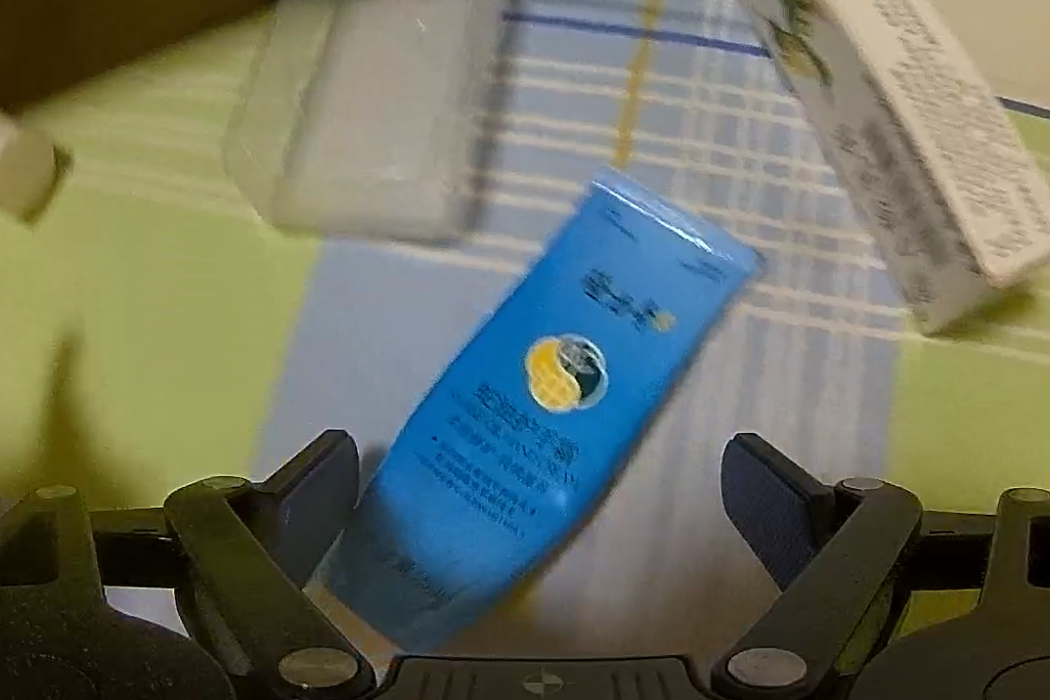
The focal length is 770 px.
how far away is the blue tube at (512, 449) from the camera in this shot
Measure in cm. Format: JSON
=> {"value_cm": 16.4}
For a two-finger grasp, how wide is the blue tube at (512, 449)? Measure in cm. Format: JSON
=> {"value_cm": 4.4}
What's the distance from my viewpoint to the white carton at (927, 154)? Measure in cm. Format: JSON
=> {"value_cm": 14.6}
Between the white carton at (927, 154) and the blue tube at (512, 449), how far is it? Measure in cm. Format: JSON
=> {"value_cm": 11.0}
